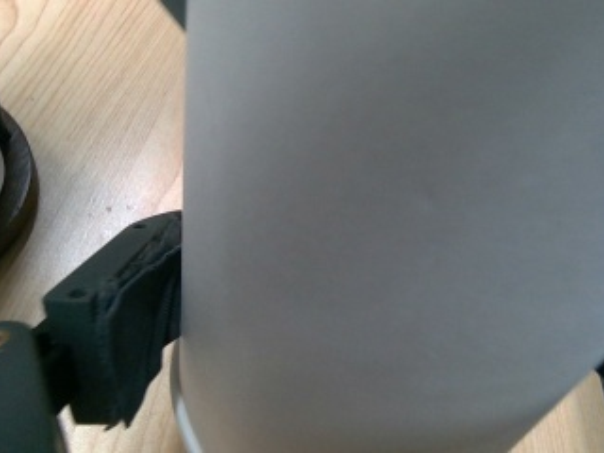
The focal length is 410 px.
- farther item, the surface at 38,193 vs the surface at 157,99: surface at 157,99
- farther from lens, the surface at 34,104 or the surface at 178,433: surface at 34,104
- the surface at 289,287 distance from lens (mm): 53
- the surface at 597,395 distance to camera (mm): 198
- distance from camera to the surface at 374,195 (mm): 44
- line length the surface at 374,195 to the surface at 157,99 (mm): 202
